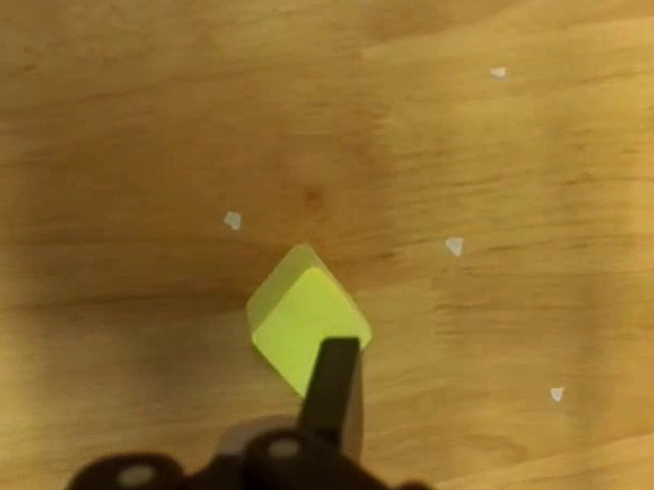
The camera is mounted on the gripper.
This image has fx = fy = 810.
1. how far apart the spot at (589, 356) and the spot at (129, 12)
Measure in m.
0.200 meters
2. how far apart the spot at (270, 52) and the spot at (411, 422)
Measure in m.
0.140 meters
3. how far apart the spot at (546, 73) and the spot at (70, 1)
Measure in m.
0.154 meters
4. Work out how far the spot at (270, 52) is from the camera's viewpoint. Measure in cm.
27.0 centimeters
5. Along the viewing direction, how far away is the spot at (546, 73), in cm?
28.1 centimeters
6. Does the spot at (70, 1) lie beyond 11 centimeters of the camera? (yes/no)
yes
